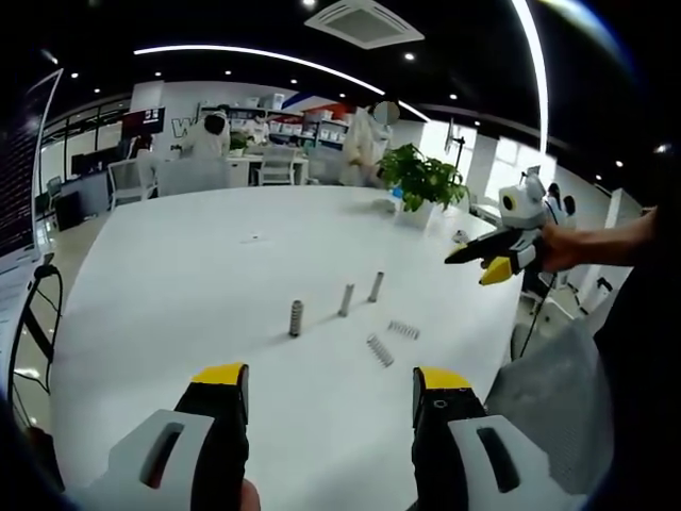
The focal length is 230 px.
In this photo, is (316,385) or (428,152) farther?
(428,152)

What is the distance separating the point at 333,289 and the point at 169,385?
32.0cm

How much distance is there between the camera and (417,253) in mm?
647

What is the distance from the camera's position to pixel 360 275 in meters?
0.480

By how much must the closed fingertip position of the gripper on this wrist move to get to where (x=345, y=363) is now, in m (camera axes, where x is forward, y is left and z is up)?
(0.160, -0.010, -0.070)

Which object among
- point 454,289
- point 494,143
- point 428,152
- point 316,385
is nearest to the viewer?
point 316,385

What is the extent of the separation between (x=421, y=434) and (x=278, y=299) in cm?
32.6

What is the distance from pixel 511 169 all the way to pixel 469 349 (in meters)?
5.694

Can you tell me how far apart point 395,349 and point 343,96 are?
664.5 centimetres

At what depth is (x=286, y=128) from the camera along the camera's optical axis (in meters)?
4.678

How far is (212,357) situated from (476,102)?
226.65 inches

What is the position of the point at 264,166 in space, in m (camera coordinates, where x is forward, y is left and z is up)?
(2.744, 0.954, 1.336)

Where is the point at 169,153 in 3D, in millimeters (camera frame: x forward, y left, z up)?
(3686, 3813, 2573)

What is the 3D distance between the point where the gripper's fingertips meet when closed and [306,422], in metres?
0.138

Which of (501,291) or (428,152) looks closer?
(501,291)

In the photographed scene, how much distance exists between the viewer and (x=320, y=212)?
838 millimetres

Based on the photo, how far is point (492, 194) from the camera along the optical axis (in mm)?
4182

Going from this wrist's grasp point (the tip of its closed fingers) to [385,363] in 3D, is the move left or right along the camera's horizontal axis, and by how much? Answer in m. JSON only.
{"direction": "right", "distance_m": 0.066}

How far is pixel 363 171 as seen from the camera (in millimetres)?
1653

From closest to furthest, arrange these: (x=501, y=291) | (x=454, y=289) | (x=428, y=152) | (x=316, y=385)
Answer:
1. (x=316, y=385)
2. (x=454, y=289)
3. (x=501, y=291)
4. (x=428, y=152)

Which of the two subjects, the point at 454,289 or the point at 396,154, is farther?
the point at 396,154

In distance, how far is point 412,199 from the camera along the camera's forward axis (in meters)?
0.817

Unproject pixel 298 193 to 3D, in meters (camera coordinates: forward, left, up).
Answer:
(1.069, 0.180, 0.357)

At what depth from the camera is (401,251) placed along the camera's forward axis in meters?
0.636

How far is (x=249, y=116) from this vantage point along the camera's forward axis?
13.848 feet

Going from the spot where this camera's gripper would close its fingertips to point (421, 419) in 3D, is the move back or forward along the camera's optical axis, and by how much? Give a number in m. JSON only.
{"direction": "back", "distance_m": 0.045}

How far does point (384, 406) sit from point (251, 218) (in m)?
0.628
